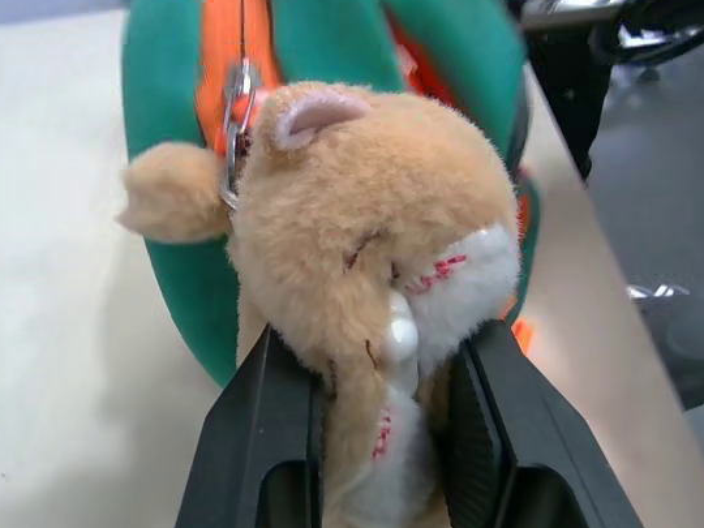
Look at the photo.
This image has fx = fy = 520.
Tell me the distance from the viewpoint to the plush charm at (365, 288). 0.069 metres
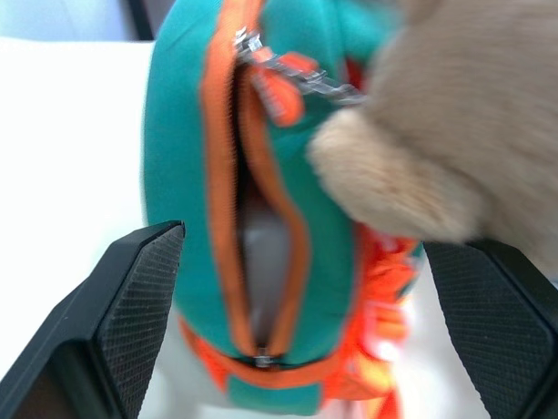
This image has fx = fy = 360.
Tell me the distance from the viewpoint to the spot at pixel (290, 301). 0.132 metres
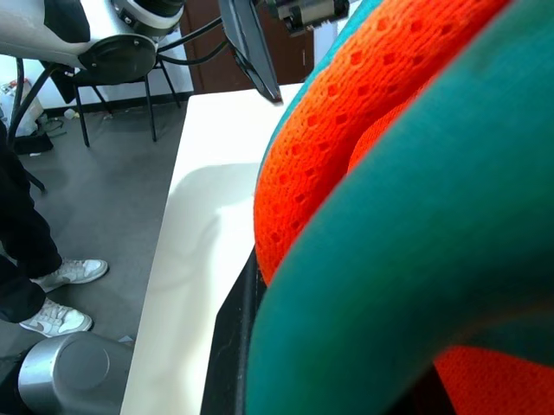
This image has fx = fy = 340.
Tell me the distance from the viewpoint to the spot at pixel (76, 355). 0.341 metres
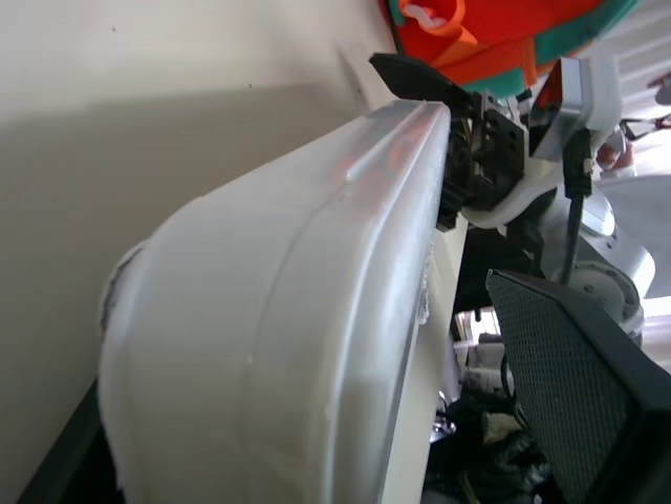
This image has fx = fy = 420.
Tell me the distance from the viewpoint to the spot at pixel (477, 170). 0.232 metres
